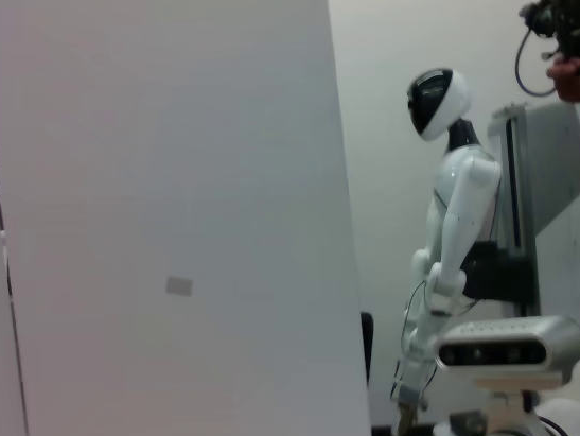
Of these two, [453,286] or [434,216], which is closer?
[453,286]

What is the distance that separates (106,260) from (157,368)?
13.5 cm

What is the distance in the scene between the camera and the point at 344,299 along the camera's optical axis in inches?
28.09

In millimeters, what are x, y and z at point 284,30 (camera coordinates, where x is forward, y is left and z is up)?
(699, 6, 201)

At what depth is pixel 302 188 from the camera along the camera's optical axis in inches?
27.91

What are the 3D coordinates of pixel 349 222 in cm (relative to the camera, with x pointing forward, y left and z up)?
(70.5, -6.5, -0.5)

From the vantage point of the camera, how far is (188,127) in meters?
0.711

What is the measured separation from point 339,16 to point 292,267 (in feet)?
6.091

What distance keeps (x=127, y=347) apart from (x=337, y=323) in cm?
23.8

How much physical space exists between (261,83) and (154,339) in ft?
1.015

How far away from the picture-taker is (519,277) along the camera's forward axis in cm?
184.9

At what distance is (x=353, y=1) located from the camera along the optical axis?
237.2cm

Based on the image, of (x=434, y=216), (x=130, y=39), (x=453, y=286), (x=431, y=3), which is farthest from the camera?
(x=431, y=3)

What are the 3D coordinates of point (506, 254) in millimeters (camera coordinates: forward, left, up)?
(1904, -638, -107)

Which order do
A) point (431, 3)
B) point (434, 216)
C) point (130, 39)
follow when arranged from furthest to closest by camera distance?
1. point (431, 3)
2. point (434, 216)
3. point (130, 39)

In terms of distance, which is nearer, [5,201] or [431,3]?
[5,201]

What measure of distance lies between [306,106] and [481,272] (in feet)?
4.276

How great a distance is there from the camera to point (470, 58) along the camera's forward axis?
2366 mm

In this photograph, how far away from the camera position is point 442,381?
242.6 cm

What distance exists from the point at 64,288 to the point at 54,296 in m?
0.015

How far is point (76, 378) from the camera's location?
73.7 centimetres

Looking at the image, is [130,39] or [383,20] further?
[383,20]

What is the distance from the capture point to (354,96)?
2416 mm
